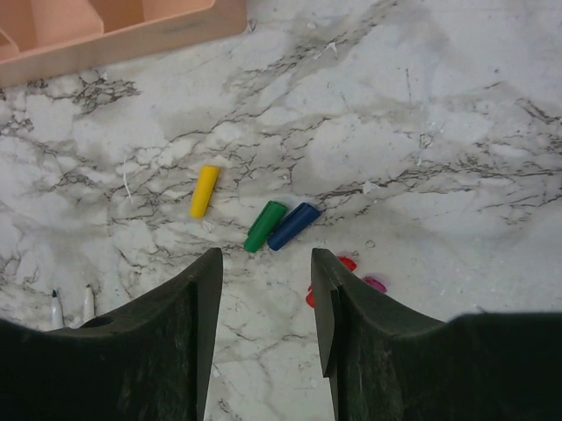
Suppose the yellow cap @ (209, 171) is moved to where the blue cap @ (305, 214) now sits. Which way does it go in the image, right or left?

Right

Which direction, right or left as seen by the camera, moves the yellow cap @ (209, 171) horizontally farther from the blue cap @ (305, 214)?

Left

